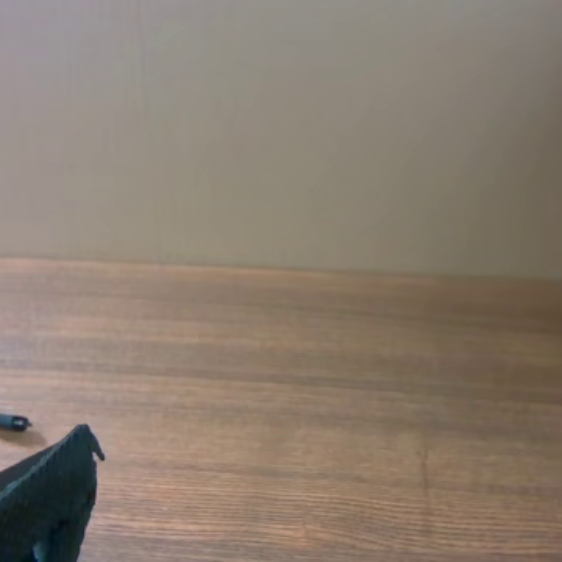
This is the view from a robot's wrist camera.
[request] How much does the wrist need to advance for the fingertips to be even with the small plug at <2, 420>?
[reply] Approximately 20.8 cm.
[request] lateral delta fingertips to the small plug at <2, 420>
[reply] Left 24.3 cm.
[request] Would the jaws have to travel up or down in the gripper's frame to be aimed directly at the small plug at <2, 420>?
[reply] Down.
